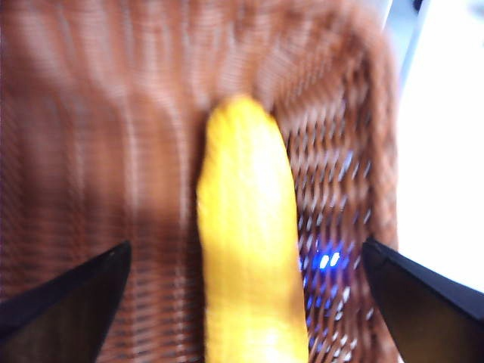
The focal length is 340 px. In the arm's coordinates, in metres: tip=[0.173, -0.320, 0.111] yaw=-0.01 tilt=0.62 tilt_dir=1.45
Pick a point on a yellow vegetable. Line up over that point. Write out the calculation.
Yellow vegetable: pixel (249, 249)
Spot straight below the gripper: (239, 258)
Offset right in the picture ≈ 0.006 m
Offset up in the picture ≈ 0.005 m
Picture right, in the arm's axes = (cos(yaw), sin(yaw)) = (cos(-0.01), sin(-0.01)) = (1.000, -0.010)
Picture up, in the arm's axes = (-sin(yaw), cos(yaw)) = (0.010, 1.000)
Move = offset right * picture right + offset up * picture up = 0.006 * (1.000, -0.010) + 0.005 * (0.010, 1.000) = (0.006, 0.005) m
Goal = tip + move = (0.173, -0.320) + (0.006, 0.005) = (0.179, -0.315) m
Length of the move = sqrt(0.006^2 + 0.005^2) = 0.008 m
Already lined up (within 0.02 m)? 0.008 < 0.02, so yes
